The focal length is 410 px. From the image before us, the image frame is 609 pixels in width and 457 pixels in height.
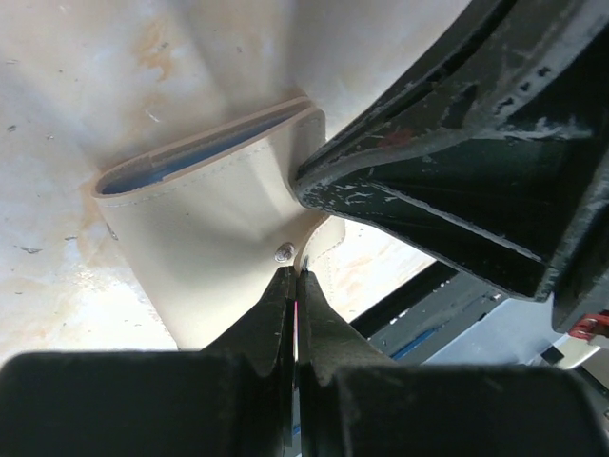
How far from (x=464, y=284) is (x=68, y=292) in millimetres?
281

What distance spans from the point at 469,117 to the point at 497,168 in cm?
2.9

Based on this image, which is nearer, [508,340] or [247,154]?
[247,154]

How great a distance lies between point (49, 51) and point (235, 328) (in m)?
0.078

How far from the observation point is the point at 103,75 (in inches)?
4.08

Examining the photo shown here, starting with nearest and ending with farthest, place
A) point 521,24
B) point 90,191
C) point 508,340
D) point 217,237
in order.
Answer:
1. point 521,24
2. point 90,191
3. point 217,237
4. point 508,340

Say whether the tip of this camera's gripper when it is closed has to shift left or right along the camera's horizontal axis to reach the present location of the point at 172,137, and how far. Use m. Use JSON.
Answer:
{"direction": "left", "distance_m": 0.037}

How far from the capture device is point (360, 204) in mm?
129

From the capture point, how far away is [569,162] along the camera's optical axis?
0.082 meters

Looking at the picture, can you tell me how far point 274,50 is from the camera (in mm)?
124

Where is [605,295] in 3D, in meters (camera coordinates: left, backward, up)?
(-0.058, -0.079, -0.013)

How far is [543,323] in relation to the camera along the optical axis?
0.567 meters

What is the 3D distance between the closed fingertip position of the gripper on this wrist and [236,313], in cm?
3.4

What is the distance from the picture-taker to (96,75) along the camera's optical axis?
0.337 ft

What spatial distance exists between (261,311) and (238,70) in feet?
0.234

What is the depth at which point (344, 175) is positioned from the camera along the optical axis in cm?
11.8

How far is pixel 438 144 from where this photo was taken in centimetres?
8.0

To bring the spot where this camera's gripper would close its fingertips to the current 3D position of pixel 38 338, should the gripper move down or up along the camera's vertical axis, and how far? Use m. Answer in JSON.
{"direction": "down", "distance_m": 0.021}

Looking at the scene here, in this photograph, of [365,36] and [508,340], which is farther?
[508,340]

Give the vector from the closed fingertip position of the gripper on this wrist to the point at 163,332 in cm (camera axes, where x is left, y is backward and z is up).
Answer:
(5.9, -3.1, -2.7)

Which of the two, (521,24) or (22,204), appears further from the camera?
(22,204)

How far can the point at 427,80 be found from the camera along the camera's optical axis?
0.094m

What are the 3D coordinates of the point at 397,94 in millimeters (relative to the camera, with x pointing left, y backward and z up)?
(-23, -101, 33)

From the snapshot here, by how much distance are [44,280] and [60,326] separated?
25 mm

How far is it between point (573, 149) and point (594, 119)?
0.68 inches

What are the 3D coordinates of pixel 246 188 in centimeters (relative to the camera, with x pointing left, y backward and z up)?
(1.9, -13.1, 1.3)

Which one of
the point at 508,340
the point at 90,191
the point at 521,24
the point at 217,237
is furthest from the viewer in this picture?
the point at 508,340
